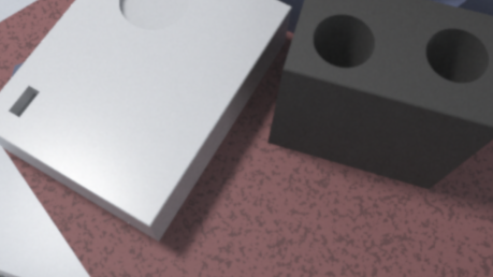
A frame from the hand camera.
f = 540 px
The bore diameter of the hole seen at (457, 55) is 24 millimeters.
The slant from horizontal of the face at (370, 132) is 90 deg.
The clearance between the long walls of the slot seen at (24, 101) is 6 millimeters.
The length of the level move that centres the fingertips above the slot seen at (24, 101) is 139 millimeters.
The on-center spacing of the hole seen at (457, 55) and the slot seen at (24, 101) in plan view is 177 millimeters.
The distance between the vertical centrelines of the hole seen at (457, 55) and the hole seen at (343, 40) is 42 millimeters.
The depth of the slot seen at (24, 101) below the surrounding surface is 8 millimeters.
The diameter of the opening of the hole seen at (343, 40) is 24 millimeters.
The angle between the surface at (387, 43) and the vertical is 90 deg.
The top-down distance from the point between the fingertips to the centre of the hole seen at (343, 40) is 121 millimeters.
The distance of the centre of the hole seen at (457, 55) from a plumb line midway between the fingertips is 138 millimeters.
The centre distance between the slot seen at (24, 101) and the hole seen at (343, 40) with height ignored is 135 millimeters.
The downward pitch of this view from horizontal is 68 deg.
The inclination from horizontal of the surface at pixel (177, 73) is 0 deg.
